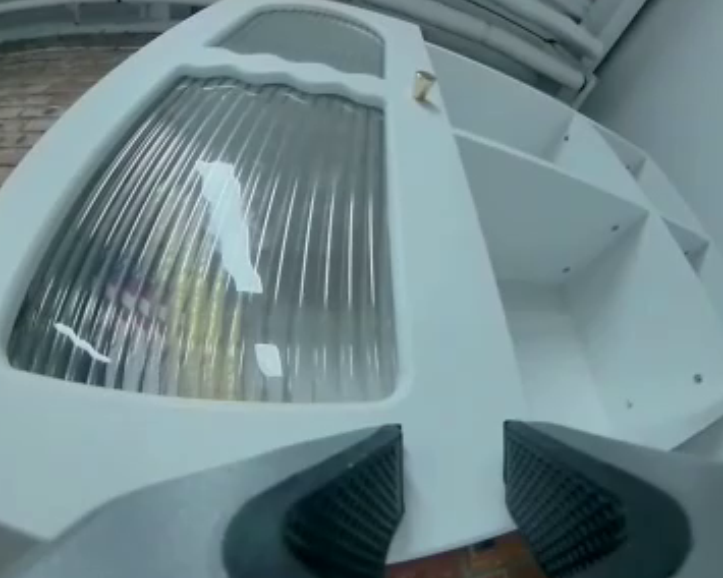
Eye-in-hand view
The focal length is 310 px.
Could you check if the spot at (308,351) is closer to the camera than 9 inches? Yep
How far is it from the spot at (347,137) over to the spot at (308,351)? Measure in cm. Around 13.0 centimeters, point to point.
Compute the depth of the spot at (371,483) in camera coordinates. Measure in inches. I'd say 3.1 inches.
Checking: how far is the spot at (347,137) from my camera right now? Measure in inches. Close to 7.1 inches.
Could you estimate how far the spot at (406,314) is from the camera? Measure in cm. 12.5 centimeters from the camera.
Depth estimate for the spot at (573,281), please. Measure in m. Roughly 0.498 meters.
